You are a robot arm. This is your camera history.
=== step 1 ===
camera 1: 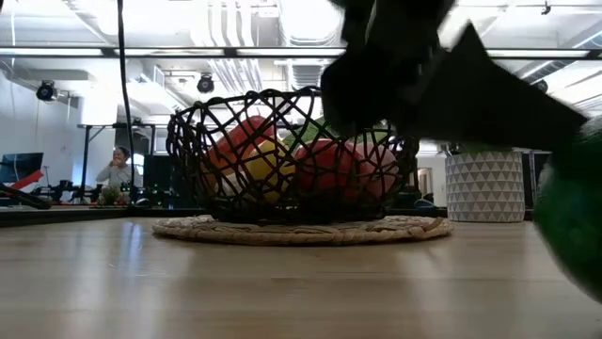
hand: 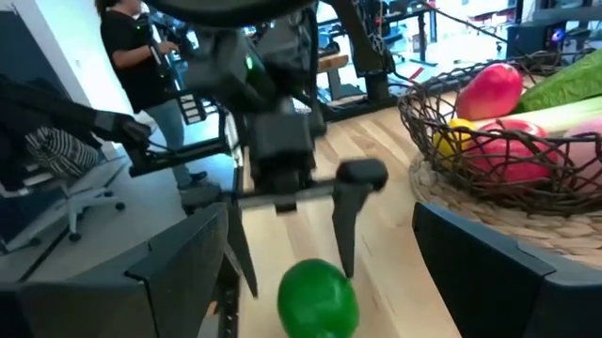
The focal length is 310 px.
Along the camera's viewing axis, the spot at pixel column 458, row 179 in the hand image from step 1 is 375 millimetres out.
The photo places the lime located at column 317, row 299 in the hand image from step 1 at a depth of 230 millimetres.
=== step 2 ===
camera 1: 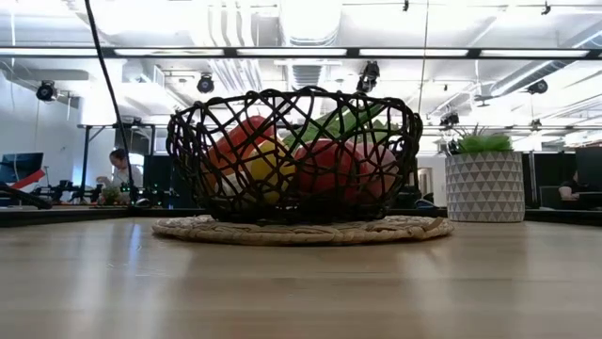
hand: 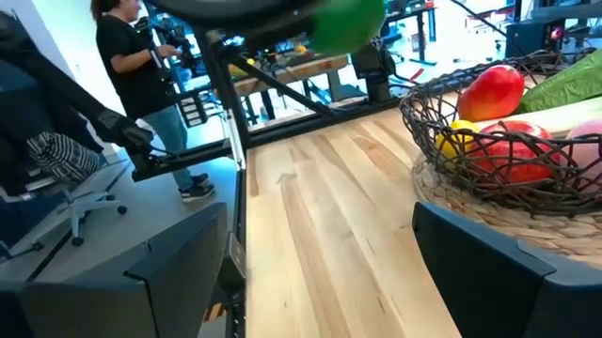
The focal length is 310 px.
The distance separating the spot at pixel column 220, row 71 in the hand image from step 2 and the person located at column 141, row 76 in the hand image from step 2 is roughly 1485 millimetres.
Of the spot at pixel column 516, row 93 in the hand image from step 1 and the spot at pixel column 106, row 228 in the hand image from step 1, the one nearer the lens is the spot at pixel column 516, row 93 in the hand image from step 1.
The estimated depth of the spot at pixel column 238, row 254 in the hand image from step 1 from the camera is 246 millimetres.
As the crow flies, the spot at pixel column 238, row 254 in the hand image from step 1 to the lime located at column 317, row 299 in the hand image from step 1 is 72 millimetres.
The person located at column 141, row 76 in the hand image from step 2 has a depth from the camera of 1867 millimetres.
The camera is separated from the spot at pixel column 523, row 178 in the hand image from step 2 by 314 millimetres.
